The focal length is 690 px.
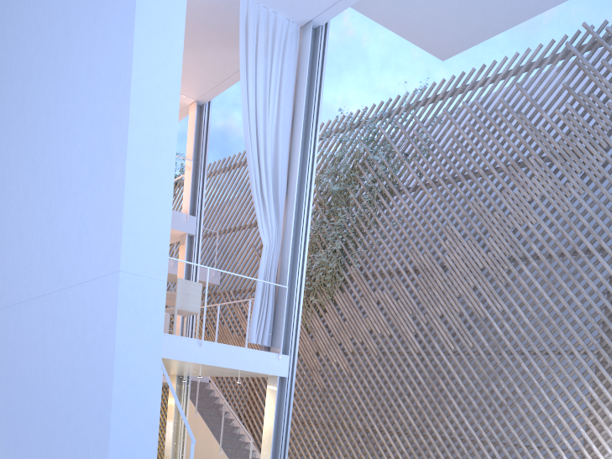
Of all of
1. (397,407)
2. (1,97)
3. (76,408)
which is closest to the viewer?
(76,408)

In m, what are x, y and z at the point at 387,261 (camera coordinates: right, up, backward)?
(0.80, -0.29, -7.30)

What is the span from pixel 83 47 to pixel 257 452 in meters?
5.55

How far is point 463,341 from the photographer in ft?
20.7

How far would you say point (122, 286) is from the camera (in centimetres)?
282

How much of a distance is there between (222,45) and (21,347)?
330 cm

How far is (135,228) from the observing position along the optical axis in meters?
2.90

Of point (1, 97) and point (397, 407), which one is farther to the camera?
point (397, 407)

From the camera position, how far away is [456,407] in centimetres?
615

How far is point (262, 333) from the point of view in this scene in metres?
5.44

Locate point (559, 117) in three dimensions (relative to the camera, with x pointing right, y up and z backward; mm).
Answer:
(2021, 826, -6279)

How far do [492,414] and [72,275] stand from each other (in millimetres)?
3876

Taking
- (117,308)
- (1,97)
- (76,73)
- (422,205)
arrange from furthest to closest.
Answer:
(422,205)
(1,97)
(76,73)
(117,308)

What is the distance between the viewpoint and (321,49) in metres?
5.99

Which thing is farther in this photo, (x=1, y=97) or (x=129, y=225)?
(x=1, y=97)

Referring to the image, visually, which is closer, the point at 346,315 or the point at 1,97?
the point at 1,97

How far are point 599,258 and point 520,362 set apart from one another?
3.15 ft

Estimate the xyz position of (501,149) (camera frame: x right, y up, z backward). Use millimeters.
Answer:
(1667, 625, -6620)

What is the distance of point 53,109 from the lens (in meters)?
3.90

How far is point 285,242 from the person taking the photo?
5653 millimetres

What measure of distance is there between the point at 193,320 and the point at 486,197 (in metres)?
2.93

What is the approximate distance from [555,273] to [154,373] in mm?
3992

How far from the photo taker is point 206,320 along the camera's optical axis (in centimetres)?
967
